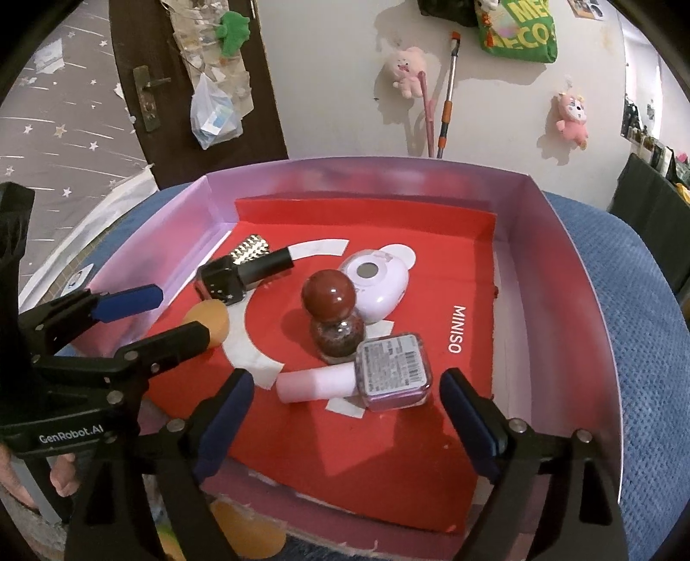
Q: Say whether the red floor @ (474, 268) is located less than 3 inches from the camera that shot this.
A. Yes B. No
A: B. No
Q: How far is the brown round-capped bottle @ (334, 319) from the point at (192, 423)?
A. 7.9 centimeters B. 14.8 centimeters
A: A. 7.9 centimeters
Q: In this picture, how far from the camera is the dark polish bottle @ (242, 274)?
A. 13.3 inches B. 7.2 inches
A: B. 7.2 inches
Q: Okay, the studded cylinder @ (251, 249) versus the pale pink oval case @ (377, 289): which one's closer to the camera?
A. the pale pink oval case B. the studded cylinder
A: A. the pale pink oval case
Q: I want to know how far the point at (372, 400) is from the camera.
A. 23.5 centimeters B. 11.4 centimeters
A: B. 11.4 centimeters
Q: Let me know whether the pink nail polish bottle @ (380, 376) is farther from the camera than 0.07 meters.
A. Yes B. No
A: A. Yes
